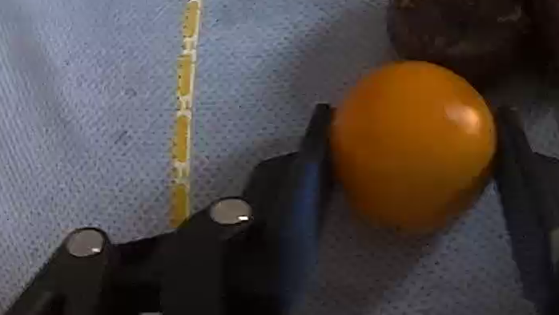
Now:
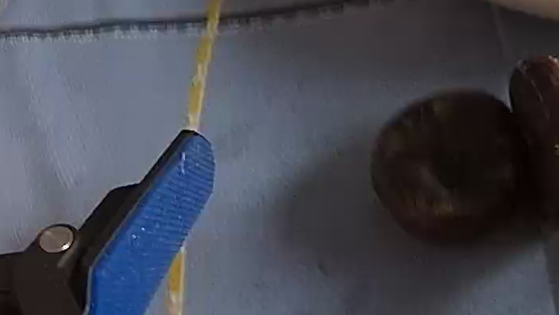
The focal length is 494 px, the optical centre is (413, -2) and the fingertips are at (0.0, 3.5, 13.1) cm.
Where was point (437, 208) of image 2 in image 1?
[454, 47]
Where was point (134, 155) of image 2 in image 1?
[131, 29]
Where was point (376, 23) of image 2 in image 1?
out of view
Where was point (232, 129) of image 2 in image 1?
out of view
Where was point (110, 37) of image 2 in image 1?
out of view
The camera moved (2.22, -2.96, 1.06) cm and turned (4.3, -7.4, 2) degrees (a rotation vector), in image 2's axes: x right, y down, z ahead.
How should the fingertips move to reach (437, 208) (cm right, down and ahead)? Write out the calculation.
In image 1: (454, 47)
Lens distortion: too large to triangulate
Depth ≈ 11.0 cm
Right of the camera ≈ 0.6 cm
Down from the camera ≈ 5.0 cm
Offset = (right, down, depth) - fingertips = (0.6, 5.0, 11.0) - (0.0, 3.5, 13.1) = (0.6, 1.5, -2.1) cm
Between the fingers? yes
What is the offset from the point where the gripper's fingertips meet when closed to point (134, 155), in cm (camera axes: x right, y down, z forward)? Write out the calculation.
In image 1: (131, 29)
Lens distortion: too large to triangulate
Depth ≈ 14.3 cm
Right of the camera ≈ -9.5 cm
Down from the camera ≈ 5.4 cm
Offset = (right, down, depth) - fingertips = (-9.5, 5.4, 14.3) - (0.0, 3.5, 13.1) = (-9.5, 1.9, 1.2) cm
Between the fingers? no
